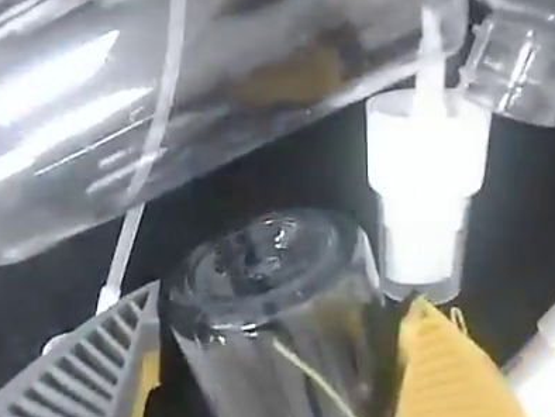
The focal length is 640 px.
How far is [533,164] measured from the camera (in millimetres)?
147

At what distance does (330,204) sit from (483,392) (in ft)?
0.188

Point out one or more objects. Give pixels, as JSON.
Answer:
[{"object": "clear bottle", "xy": [283, 355]}]

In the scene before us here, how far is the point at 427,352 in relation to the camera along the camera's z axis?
0.112 metres

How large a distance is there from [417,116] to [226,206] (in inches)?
1.92

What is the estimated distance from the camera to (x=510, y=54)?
11.1 cm

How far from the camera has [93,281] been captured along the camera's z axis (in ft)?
0.489

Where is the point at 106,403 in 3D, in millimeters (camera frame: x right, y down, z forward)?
(-27, 30, 99)

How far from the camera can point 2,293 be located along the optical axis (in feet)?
0.487

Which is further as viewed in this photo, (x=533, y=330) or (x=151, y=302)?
(x=533, y=330)

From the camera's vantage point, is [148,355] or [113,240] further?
[113,240]

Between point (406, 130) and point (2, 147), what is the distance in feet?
0.233

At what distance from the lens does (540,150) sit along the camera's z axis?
14.6 cm

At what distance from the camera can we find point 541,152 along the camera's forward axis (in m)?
0.146

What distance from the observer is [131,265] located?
148 mm

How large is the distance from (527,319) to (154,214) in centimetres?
9.5

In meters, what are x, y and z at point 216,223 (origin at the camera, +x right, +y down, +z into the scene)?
(-0.014, 0.003, 0.146)
